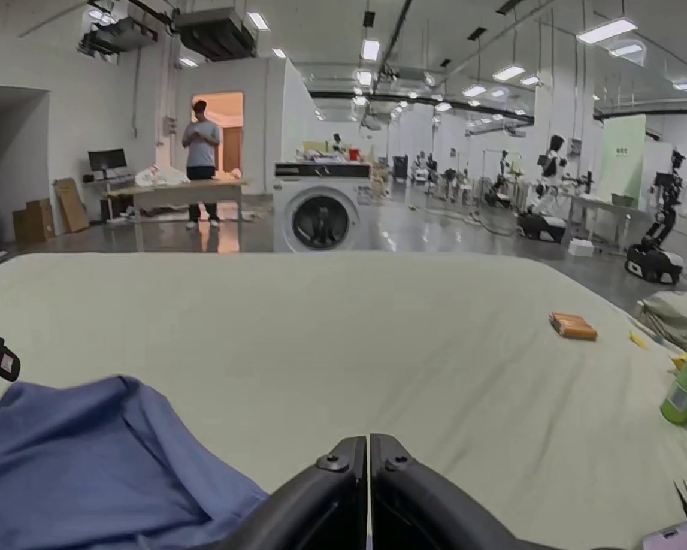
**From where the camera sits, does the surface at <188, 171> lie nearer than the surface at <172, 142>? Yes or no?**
Yes

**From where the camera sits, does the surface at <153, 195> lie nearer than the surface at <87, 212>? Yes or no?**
Yes

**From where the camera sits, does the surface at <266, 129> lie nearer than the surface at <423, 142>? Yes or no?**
Yes

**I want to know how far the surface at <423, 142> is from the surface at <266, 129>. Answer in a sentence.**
The vector from the surface at <423, 142> to the surface at <266, 129> has a length of 3.54 m.

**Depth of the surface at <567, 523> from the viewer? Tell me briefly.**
The surface at <567, 523> sits 0.20 m from the camera.

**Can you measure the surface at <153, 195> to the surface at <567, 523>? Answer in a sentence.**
distance from the surface at <153, 195> to the surface at <567, 523> is roughly 2.37 m

